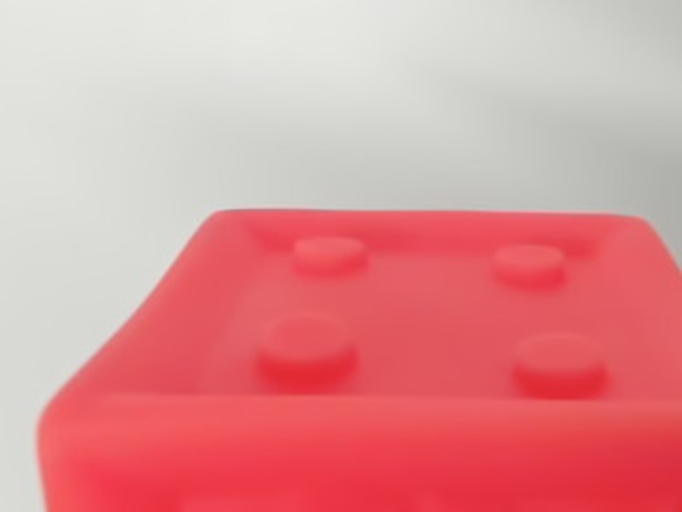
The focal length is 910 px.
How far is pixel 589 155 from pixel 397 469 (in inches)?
7.28

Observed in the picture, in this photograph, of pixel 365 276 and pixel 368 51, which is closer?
pixel 365 276

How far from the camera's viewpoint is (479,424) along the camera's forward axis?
0.067m

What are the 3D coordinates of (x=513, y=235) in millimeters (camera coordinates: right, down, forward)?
(19, -2, 101)

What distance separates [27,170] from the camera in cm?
25.4

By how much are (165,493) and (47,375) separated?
21.5 centimetres

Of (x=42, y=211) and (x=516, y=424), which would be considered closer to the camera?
(x=516, y=424)

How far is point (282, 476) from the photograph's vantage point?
69 millimetres

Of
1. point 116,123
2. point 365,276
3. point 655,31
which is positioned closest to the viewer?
point 365,276

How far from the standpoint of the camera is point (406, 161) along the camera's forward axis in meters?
0.243

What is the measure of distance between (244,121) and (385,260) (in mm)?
155

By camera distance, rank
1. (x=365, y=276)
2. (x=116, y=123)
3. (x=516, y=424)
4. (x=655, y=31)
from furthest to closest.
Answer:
(x=116, y=123) > (x=655, y=31) > (x=365, y=276) > (x=516, y=424)

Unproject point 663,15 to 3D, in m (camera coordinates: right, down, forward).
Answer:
(0.082, -0.061, 0.224)

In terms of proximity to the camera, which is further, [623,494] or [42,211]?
[42,211]

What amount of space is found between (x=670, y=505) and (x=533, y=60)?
179 millimetres

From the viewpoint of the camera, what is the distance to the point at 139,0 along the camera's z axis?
238 millimetres

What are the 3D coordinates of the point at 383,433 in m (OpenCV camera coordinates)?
(0.003, 0.013, 0.067)

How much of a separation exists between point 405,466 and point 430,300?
0.90 inches

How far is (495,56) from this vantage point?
0.761 feet

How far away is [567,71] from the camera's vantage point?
0.231m

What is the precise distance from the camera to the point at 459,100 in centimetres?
23.6

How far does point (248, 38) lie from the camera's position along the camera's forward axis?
23.8 centimetres
